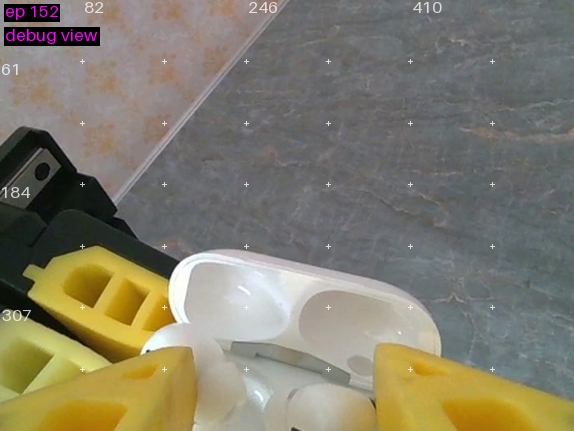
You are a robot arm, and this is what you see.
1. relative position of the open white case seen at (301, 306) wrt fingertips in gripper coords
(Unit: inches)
0.2 in to the right, 0.1 in up and 0.5 in forward
